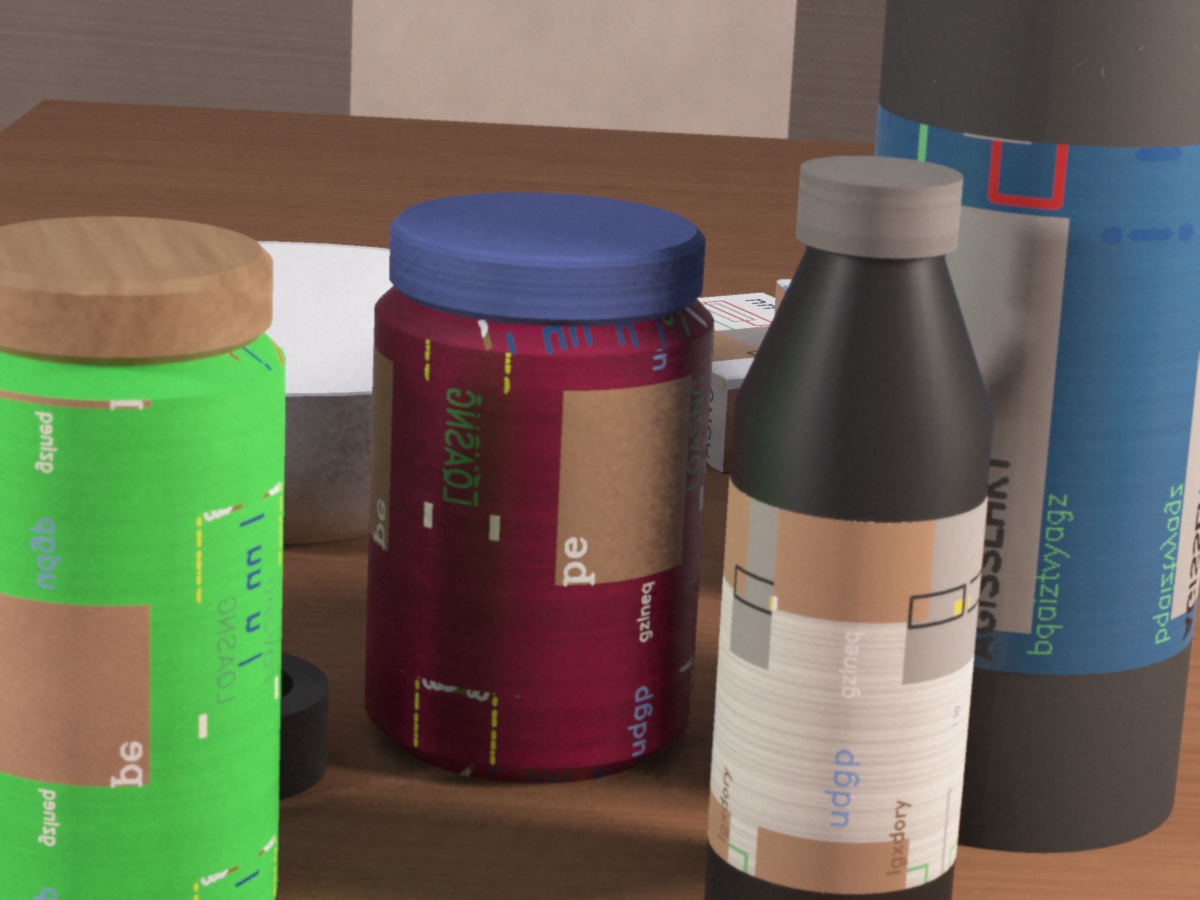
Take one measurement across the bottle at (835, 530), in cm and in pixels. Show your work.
Physical size ≈ 4.8 cm
Opposite edges: (727, 523), (983, 541)
Apparent size = √((983 − 727)² + (541 − 523)²) = 257 px
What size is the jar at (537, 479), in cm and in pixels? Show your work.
Physical size ≈ 13.1 cm
Opposite edges: (526, 782), (549, 193)
Apparent size = √((549 − 526)² + (782 − 193)²) = 589 px
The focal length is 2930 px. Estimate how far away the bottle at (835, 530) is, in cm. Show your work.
Depth = focal length × physical size ÷ apparent size = 2930 × 4.8 ÷ 257 = 54.7 cm
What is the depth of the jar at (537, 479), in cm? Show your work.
Depth = focal length × physical size ÷ apparent size = 2930 × 13.1 ÷ 589 = 65.2 cm
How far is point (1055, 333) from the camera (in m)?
0.582
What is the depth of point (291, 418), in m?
0.729
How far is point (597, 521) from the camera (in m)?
0.617
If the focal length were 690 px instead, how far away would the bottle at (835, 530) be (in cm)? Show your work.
Depth = focal length × physical size ÷ apparent size = 690 × 4.8 ÷ 257 = 12.9 cm
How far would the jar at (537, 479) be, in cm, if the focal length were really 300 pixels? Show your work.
Depth = focal length × physical size ÷ apparent size = 300 × 13.1 ÷ 589 = 6.7 cm
